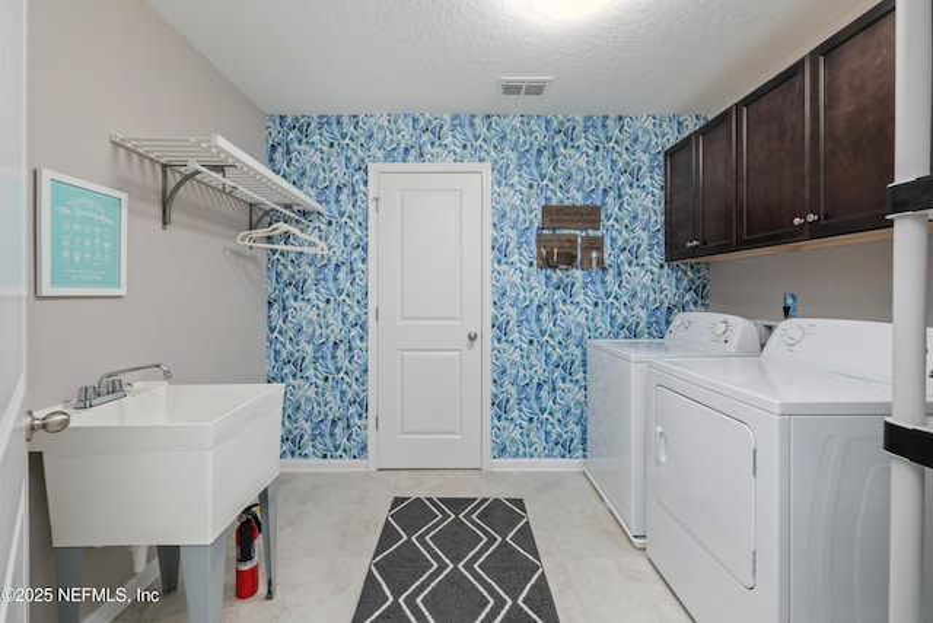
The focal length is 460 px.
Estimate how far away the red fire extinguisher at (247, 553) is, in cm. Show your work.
Edges: (248, 507), (247, 599)
Actual size ≈ 36.9 cm
Apparent size = √((248 − 247)² + (599 − 507)²) = 92 px
Depth = focal length × actual size ÷ apparent size = 460 × 36.9 ÷ 92 = 184.5 cm
